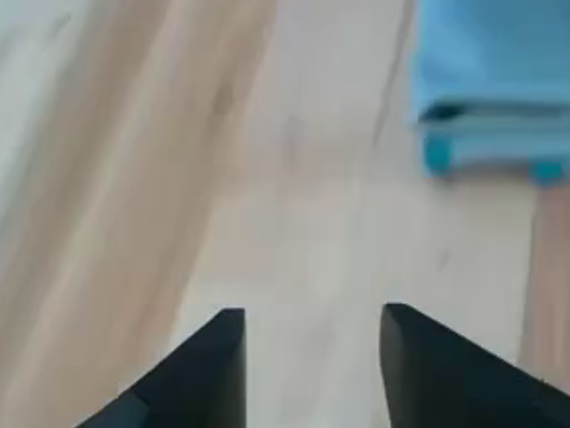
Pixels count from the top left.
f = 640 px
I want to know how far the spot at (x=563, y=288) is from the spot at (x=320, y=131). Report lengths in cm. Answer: 7.9 cm
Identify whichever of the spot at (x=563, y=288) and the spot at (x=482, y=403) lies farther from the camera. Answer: the spot at (x=563, y=288)
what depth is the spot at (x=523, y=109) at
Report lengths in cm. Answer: 16.4 cm
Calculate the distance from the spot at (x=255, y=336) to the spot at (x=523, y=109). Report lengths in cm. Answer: 8.9 cm
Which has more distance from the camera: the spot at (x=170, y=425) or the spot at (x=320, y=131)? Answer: the spot at (x=320, y=131)
